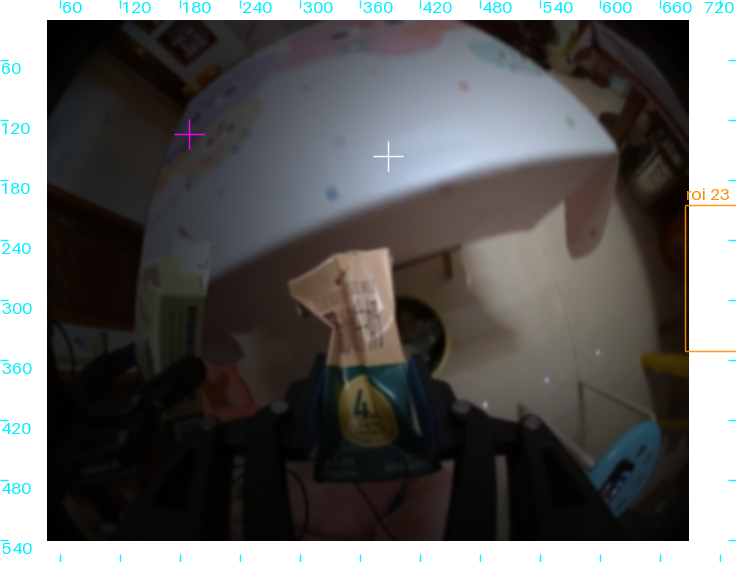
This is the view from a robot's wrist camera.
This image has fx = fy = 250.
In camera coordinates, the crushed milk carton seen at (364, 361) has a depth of 3.8 inches.
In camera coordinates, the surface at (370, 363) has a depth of 3.8 inches.
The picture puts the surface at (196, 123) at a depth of 12.4 inches.
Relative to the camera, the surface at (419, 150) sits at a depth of 6.8 inches.
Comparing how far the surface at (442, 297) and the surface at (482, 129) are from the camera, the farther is the surface at (442, 297).
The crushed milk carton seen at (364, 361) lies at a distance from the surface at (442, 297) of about 28.5 inches.
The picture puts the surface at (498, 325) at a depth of 28.2 inches.
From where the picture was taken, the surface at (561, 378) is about 24.4 inches away.
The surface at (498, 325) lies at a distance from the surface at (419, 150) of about 27.5 inches.
